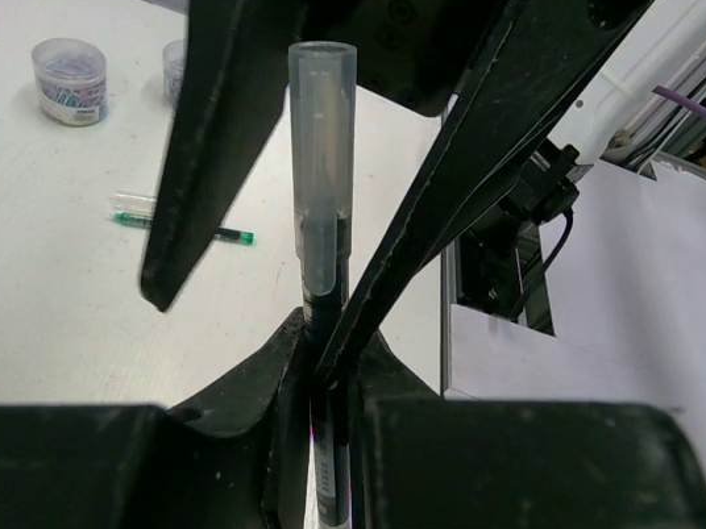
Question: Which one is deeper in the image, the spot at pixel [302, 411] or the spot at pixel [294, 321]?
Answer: spot at pixel [294, 321]

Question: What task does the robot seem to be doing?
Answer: Handling a capped pen

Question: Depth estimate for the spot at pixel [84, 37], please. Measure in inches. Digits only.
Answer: 21.9

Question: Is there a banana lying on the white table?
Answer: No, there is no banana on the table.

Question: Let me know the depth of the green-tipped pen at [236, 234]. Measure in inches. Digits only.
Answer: 18.0

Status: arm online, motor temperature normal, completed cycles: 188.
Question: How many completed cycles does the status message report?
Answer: The status message reports 188 completed cycles.

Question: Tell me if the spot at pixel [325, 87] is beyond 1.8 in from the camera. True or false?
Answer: true

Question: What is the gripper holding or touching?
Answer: The gripper is holding a dark pen with a clear, translucent cap.

